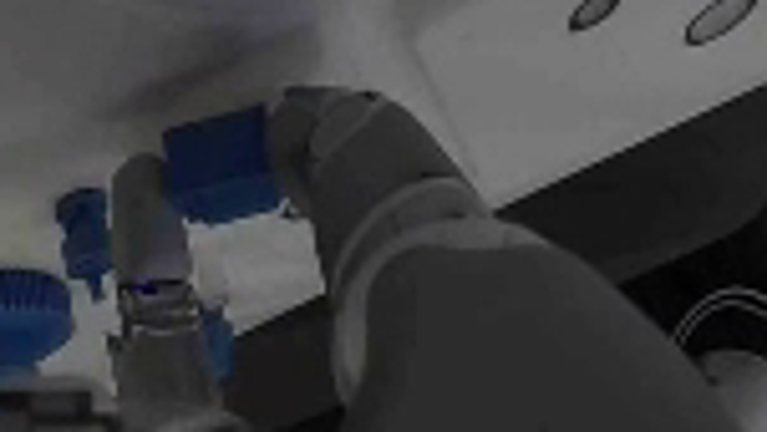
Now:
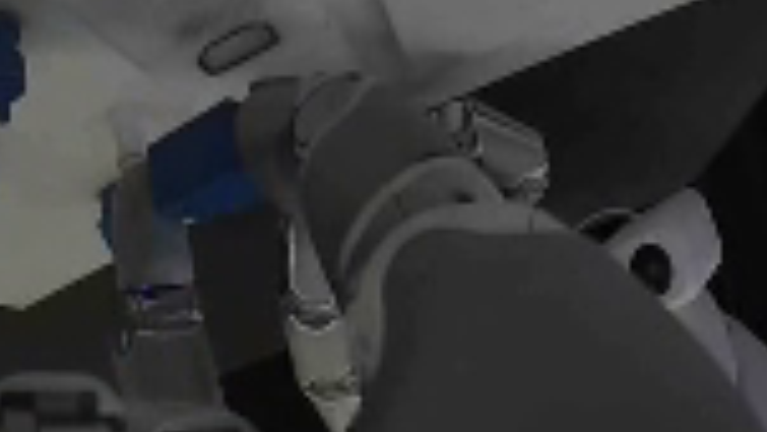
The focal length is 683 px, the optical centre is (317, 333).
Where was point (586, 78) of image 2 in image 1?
[653, 161]
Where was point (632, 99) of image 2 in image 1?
[696, 169]
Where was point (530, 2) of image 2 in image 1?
[606, 120]
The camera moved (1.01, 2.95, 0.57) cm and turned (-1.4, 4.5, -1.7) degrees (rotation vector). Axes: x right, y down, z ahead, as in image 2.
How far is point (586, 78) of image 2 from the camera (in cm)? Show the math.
In image 1: (653, 161)
Lens distortion: too large to triangulate
Estimated depth ≈ 30.9 cm
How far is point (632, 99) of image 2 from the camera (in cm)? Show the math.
In image 1: (696, 169)
Lens distortion: too large to triangulate
Estimated depth ≈ 35.2 cm
